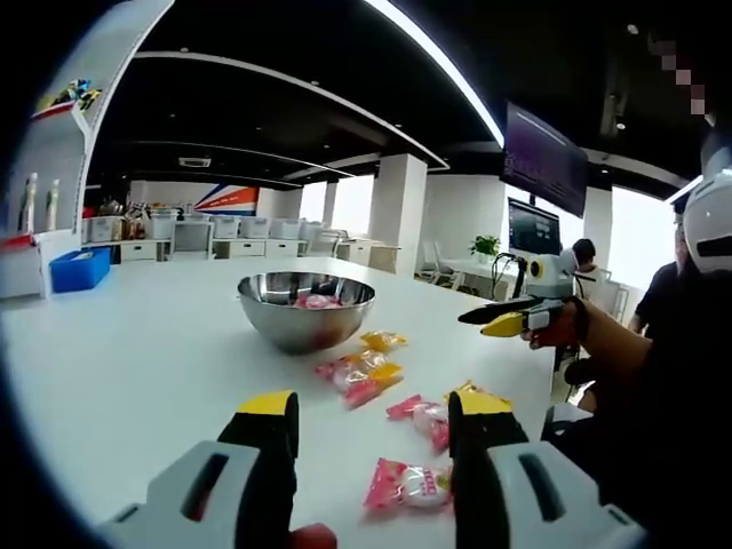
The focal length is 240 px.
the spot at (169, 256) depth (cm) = 161.3
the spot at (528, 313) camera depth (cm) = 25.9
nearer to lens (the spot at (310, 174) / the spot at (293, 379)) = spot at (293, 379)
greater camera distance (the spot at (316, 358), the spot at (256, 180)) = spot at (256, 180)
